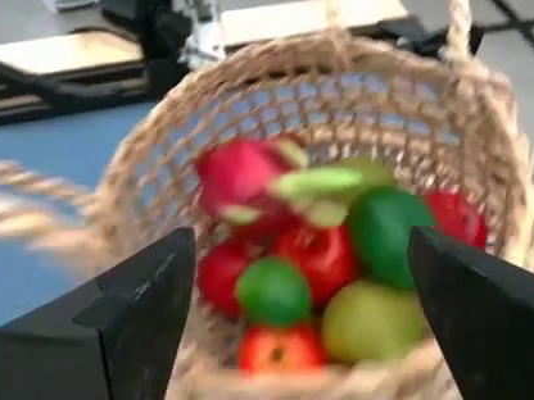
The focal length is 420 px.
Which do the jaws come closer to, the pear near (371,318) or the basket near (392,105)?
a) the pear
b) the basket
a
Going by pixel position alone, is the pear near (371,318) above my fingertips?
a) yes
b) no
b
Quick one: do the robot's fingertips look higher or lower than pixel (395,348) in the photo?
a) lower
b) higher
b
